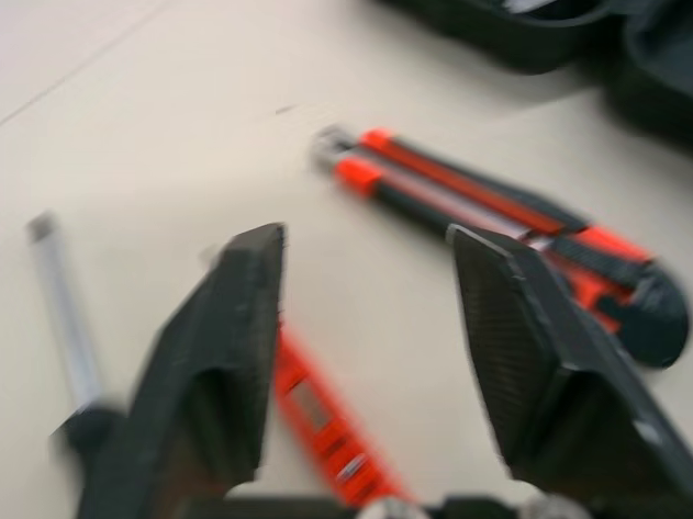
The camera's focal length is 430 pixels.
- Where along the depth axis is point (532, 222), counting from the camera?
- about 17.8 centimetres
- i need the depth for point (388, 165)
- about 21.2 centimetres
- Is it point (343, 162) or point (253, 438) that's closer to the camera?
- point (253, 438)
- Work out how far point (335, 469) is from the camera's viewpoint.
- about 14.3 centimetres
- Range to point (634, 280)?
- about 15.7 centimetres
